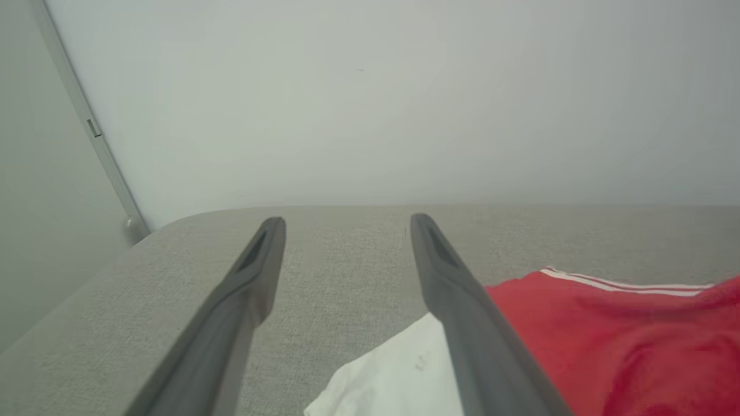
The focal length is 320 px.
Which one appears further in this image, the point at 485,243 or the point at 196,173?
the point at 196,173

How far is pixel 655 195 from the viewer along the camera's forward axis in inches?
21.62

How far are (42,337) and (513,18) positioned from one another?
0.671 meters

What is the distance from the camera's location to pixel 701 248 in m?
0.291

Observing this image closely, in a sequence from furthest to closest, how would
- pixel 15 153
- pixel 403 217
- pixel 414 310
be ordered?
pixel 15 153, pixel 403 217, pixel 414 310

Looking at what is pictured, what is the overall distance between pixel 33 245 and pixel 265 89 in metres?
0.473

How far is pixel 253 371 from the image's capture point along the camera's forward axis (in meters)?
0.217

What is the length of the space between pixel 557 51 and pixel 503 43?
0.269 ft

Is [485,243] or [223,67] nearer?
[485,243]

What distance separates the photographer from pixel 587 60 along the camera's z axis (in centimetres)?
46.8

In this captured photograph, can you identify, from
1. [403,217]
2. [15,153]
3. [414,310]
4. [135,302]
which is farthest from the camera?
[15,153]

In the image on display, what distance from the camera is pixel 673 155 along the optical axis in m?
0.514

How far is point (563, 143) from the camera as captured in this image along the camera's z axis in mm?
528

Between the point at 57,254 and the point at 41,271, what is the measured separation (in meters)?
0.038

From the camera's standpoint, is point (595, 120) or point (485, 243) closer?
point (485, 243)

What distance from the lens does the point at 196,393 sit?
5.7 centimetres

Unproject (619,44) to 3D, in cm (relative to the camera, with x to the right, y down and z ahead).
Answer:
(36.9, -24.3, 45.2)

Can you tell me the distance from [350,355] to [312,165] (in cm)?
43.3

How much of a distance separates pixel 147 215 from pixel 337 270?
0.631m

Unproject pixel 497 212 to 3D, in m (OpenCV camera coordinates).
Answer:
(0.155, 0.006, 0.387)

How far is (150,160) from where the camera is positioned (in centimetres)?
64.0

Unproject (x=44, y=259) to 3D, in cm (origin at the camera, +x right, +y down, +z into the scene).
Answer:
(-56.5, 9.1, 51.4)

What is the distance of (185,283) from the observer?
309 millimetres
